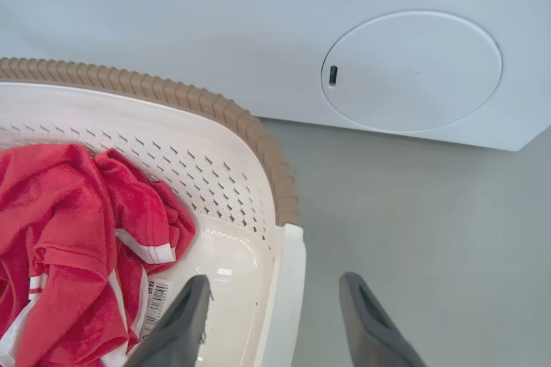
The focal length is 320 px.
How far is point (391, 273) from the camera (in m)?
0.258
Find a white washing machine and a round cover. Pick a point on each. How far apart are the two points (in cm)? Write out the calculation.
White washing machine: pixel (242, 47), depth: about 19.8 cm
Round cover: pixel (412, 72), depth: about 18.1 cm
Difference in the image plane: about 10.0 cm
Depth difference = 19.8 - 18.1 = 1.7 cm
Total distance = sqrt(difference in the image plane^2 + depth difference^2) = sqrt(10.0^2 + 1.7^2) = 10.1 cm
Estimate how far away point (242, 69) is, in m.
0.218
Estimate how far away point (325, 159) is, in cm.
28.2
